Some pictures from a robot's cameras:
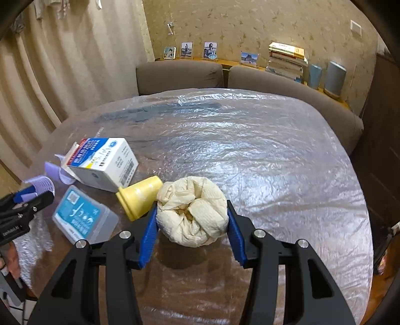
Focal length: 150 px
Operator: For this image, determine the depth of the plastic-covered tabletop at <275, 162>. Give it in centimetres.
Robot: 16.9 centimeters
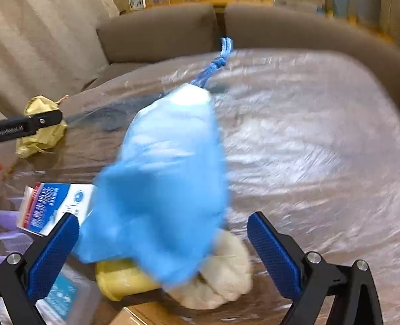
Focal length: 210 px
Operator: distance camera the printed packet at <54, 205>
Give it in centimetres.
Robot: 13.0 centimeters
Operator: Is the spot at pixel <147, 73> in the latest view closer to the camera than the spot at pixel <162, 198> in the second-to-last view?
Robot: No
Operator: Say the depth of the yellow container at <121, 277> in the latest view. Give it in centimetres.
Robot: 9.6 centimeters
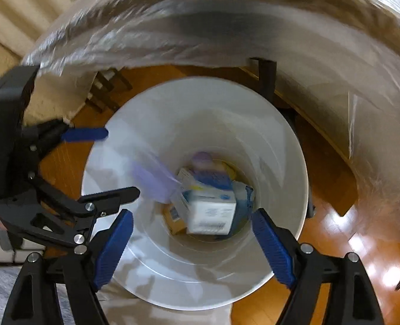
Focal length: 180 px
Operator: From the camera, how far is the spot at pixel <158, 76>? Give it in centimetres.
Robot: 143.0 centimeters
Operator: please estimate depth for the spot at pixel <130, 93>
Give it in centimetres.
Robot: 146.3 centimeters
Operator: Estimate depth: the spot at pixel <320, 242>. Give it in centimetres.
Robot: 79.7 centimeters
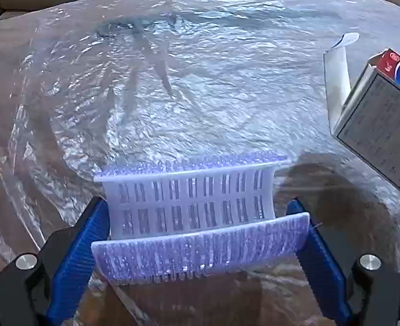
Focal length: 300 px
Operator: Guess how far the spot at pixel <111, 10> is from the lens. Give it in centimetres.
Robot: 26.2 centimeters
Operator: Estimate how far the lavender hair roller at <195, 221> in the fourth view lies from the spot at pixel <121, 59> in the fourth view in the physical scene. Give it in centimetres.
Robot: 16.0 centimeters
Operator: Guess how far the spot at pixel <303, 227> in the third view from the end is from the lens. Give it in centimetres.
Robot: 13.4 centimeters
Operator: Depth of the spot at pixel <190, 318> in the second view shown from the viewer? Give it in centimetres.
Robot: 10.9 centimeters
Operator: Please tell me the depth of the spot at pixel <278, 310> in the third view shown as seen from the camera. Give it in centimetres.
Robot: 72.9 centimeters
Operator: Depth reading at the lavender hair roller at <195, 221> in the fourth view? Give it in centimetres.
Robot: 11.1 centimeters
